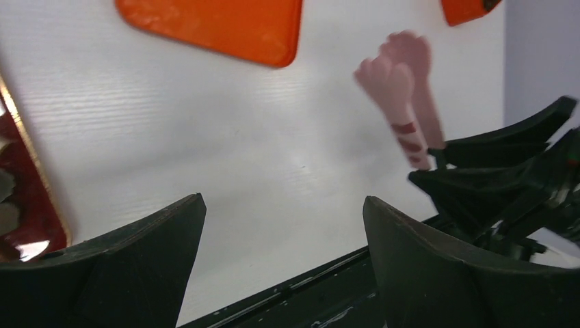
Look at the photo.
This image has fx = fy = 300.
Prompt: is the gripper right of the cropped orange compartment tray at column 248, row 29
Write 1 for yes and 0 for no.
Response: 1

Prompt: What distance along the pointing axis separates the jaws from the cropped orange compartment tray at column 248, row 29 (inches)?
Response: about 9.3 in

